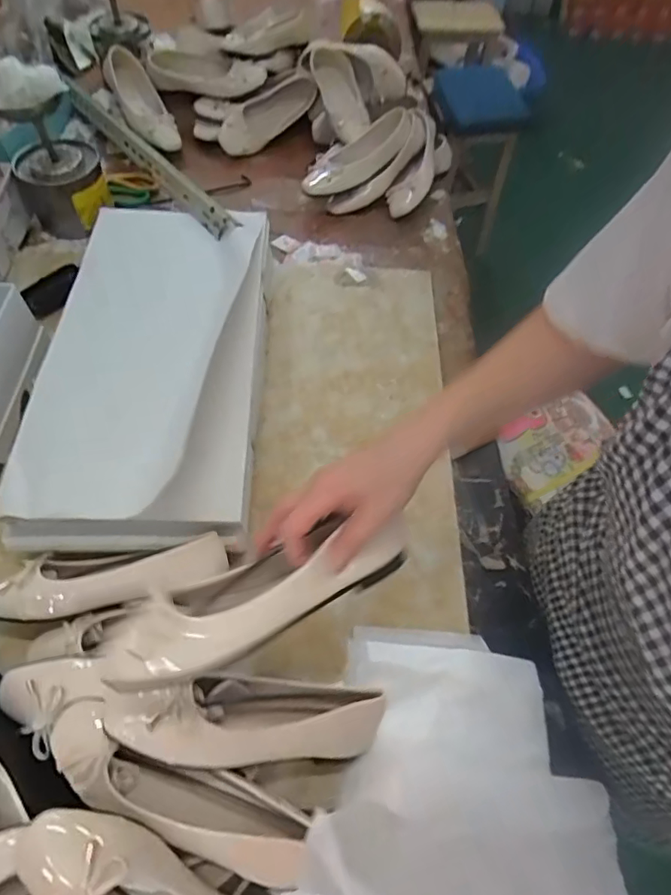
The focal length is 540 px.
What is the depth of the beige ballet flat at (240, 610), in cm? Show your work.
Edge pixels: (101, 668), (403, 539)
Actual size ≈ 25.4 cm
Apparent size = √((403 − 101)² + (668 − 539)²) = 328 px
Distance from the camera = focal length × actual size ÷ apparent size = 540 × 25.4 ÷ 328 = 41.8 cm
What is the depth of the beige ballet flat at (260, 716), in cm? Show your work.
Edge pixels: (103, 721), (381, 721)
Actual size ≈ 25.4 cm
Apparent size = 381 − 103 = 278 px
Distance from the camera = focal length × actual size ÷ apparent size = 540 × 25.4 ÷ 278 = 49.3 cm
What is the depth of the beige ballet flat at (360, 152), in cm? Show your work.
Edge pixels: (302, 190), (410, 119)
Actual size ≈ 24.6 cm
Apparent size = √((410 − 302)² + (190 − 119)²) = 129 px
Distance from the camera = focal length × actual size ÷ apparent size = 540 × 24.6 ÷ 129 = 103.0 cm
